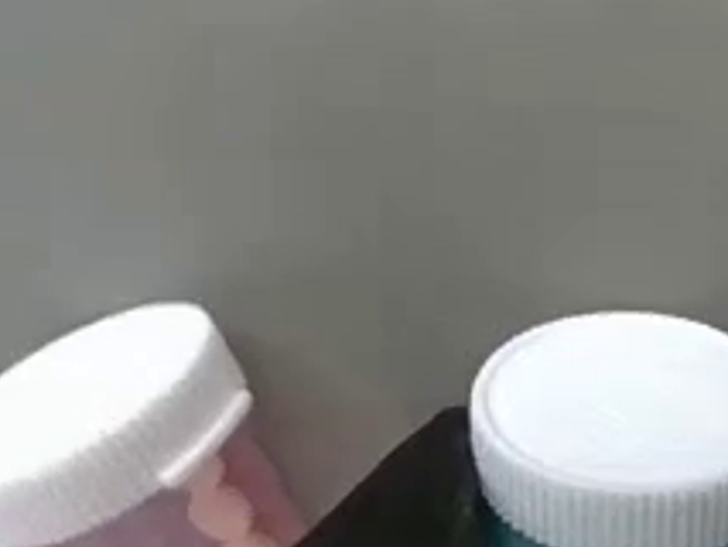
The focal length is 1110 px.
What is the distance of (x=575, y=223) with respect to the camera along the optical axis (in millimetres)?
93

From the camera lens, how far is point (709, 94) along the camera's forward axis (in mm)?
85

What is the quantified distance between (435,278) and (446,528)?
0.085 feet

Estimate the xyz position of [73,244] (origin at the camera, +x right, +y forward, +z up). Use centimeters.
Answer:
(-2.6, 10.6, 0.3)

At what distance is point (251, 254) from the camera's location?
0.101 meters

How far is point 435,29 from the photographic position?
3.46 inches

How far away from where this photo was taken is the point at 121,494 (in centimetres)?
9.3

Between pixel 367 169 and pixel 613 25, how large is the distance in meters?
0.024

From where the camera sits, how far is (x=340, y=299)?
0.332ft

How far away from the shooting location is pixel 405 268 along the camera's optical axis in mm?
98

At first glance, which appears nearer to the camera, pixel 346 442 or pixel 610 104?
pixel 610 104

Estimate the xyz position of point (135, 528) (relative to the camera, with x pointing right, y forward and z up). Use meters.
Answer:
(-0.018, 0.094, -0.021)

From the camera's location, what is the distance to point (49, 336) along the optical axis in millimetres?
111

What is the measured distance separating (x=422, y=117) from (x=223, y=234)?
22mm

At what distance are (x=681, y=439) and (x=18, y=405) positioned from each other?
57 millimetres

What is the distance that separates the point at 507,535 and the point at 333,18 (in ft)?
0.146

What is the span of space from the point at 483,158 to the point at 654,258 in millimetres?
17

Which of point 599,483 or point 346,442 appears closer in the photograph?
point 599,483

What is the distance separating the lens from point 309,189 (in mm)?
97

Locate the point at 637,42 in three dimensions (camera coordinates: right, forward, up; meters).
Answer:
(0.021, 0.084, 0.018)
